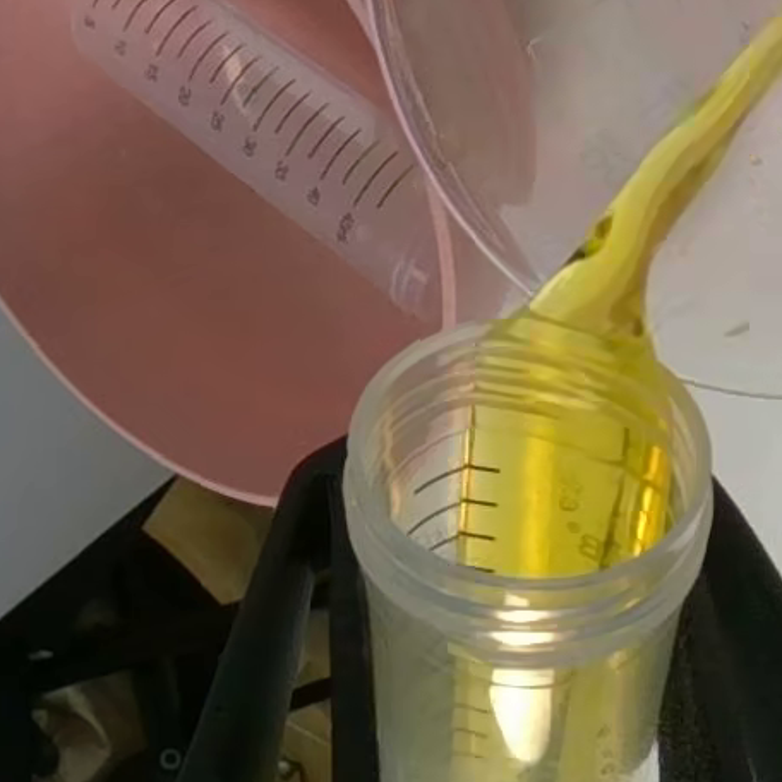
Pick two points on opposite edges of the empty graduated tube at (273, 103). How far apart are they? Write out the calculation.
Physical span ≈ 2.8 cm
Edge pixels: (223, 167), (307, 61)
Span in pixels = √((307 − 223)² + (167 − 61)²) = 135 px
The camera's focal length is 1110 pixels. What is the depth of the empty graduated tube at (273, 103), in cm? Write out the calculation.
Depth = focal length × physical span ÷ span in pixels = 1110 × 2.8 ÷ 135 = 23.0 cm
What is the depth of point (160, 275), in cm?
28.3
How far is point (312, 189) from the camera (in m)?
0.222
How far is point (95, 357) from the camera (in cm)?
27.5
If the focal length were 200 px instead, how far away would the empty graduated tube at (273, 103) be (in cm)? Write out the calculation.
Depth = focal length × physical span ÷ span in pixels = 200 × 2.8 ÷ 135 = 4.1 cm
